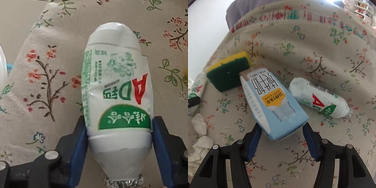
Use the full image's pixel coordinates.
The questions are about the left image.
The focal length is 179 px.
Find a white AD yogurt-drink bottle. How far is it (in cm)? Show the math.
Location: (117, 91)
Endpoints: (82, 108), (153, 101)
Apparent size = sqrt((153 - 82)**2 + (108 - 101)**2) = 71 px
True size ~ 4.7 cm
Distance from the camera = focal length * true size / apparent size = 179 * 4.7 / 71 = 11.8 cm
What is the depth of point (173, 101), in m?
0.156
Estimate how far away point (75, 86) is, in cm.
13.9
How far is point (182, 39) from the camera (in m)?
0.188
